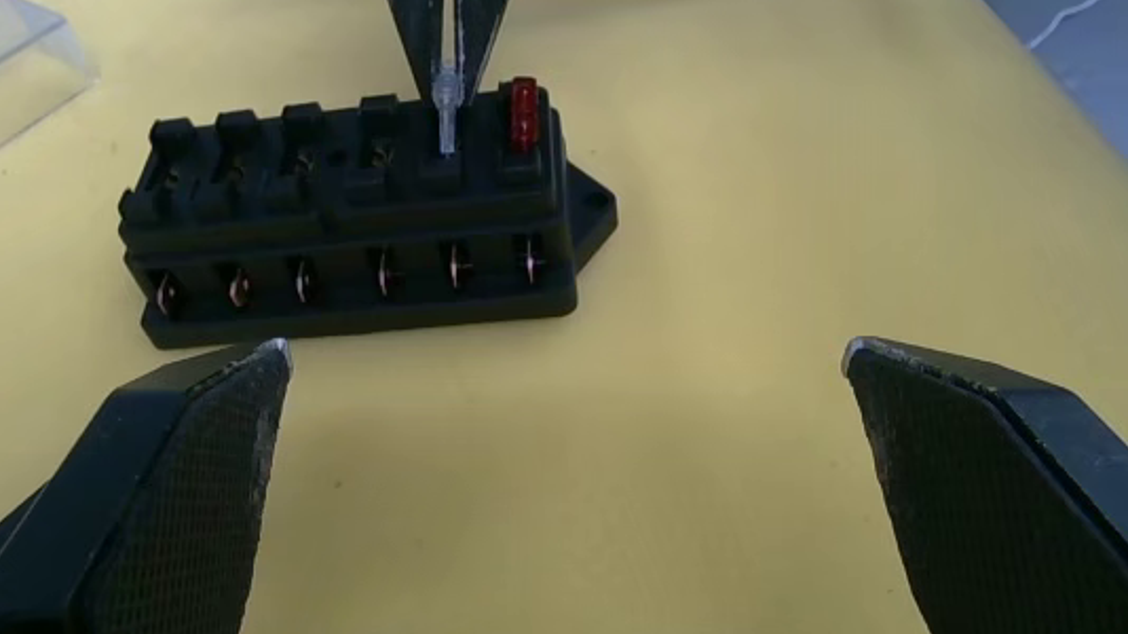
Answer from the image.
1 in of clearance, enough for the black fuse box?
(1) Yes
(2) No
(2)

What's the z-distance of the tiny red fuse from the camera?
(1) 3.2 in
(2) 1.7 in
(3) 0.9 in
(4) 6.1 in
(4)

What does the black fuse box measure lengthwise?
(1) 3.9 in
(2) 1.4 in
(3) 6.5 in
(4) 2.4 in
(1)

